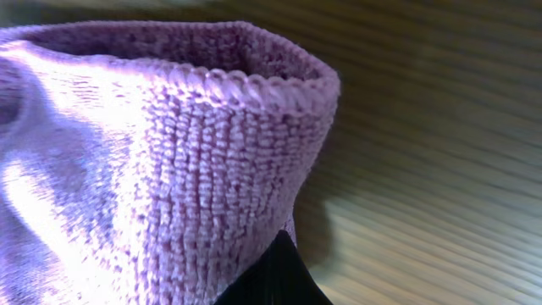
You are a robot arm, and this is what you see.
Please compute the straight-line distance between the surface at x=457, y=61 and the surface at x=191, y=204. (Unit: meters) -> Around 0.078 m.
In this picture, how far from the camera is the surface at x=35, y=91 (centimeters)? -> Around 9.5 cm.
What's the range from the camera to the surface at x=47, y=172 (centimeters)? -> Around 9.9 cm.
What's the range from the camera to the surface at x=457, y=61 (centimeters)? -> Around 6.9 cm.
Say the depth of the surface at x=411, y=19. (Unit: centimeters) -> Around 6.7 cm.
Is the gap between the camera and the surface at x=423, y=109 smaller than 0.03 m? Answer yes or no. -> No.
